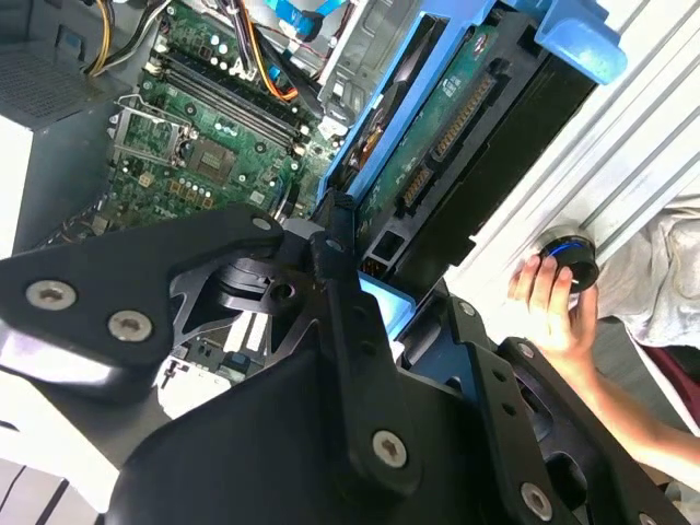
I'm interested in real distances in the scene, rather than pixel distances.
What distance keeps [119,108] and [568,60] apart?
0.413 m

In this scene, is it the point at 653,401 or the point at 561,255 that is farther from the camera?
the point at 653,401

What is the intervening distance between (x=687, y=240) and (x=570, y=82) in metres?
0.780

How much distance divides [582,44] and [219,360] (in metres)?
0.388

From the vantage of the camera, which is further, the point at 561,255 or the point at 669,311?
the point at 669,311

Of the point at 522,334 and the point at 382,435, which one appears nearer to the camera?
the point at 382,435

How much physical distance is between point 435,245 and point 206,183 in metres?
0.388

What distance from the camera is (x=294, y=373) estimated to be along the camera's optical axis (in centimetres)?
7.8

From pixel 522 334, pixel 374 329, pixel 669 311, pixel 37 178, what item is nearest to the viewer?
pixel 374 329

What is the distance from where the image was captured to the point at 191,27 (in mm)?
382

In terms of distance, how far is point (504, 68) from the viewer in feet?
0.335

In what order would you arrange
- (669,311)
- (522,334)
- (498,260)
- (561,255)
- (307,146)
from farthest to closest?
(669,311) > (522,334) > (498,260) > (561,255) > (307,146)

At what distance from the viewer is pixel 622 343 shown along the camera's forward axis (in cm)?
169.8

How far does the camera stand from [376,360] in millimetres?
79

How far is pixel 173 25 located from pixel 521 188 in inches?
14.91

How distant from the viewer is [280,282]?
0.363 ft

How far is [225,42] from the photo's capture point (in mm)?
384

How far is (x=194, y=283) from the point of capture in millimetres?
92

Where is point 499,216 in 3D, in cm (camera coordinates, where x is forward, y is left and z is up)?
(49.0, -17.1, 5.0)

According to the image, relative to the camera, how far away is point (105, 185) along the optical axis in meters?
0.465

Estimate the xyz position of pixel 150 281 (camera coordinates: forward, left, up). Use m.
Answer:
(0.076, 0.035, -0.004)

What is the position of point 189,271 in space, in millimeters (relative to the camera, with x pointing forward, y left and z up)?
(86, 32, -2)

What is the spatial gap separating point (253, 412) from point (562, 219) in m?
0.499
